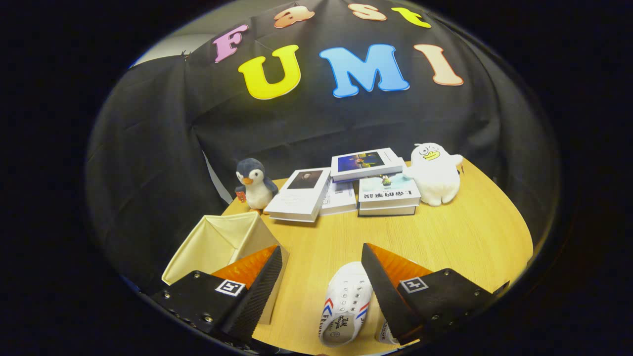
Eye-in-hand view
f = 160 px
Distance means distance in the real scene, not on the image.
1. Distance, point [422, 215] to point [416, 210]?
3.0 cm
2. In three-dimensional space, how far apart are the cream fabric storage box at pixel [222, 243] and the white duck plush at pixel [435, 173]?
64.0 cm
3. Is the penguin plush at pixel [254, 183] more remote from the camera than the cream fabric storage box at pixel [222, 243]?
yes
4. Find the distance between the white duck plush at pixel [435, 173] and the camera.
36.6 cm
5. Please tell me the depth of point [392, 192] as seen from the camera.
40.7 cm
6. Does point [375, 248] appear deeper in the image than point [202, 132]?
no
